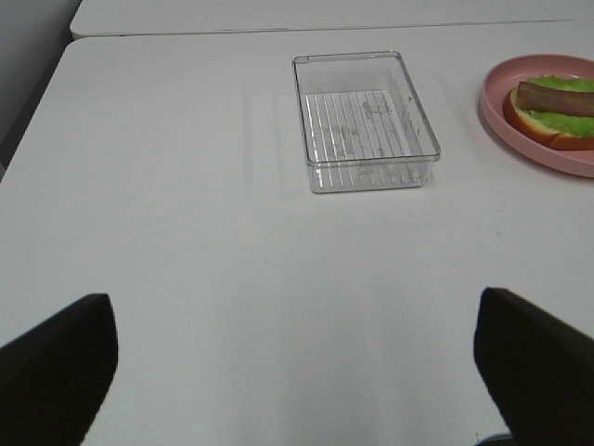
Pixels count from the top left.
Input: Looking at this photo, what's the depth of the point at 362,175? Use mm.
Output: 469
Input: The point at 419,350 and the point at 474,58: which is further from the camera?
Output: point at 474,58
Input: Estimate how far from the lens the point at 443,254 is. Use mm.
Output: 429
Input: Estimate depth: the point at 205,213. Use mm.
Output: 461
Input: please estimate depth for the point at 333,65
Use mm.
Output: 573
